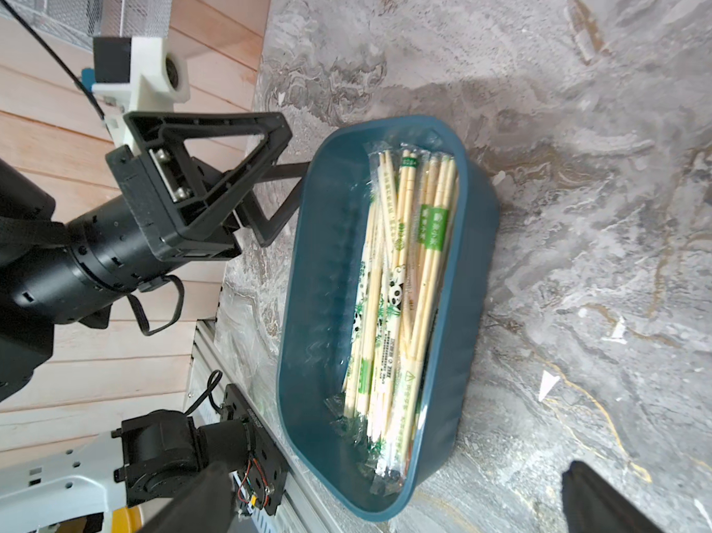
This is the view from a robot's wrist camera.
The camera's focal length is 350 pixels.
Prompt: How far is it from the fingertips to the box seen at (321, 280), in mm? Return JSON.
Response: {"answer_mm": 244}

